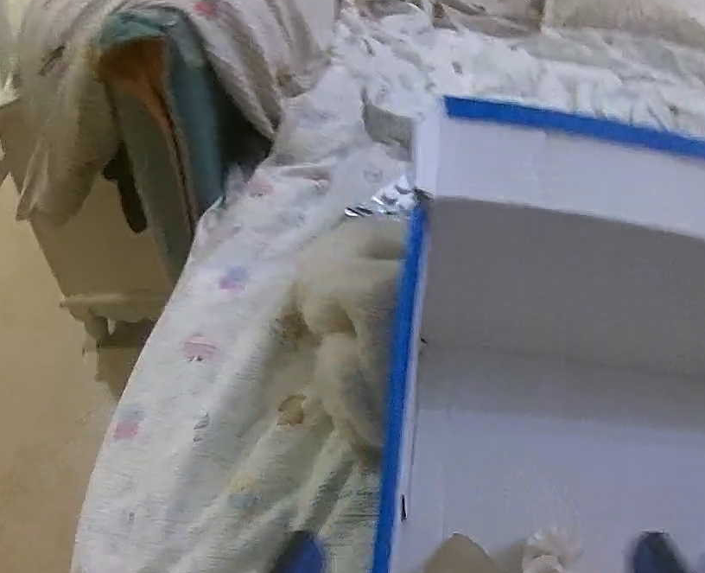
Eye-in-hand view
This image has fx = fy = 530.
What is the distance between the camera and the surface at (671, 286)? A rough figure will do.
Around 0.23 metres
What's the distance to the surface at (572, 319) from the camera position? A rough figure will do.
Around 0.27 metres
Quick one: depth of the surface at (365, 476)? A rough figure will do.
Around 0.30 metres
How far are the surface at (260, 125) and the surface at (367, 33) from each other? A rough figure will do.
Around 0.44 metres
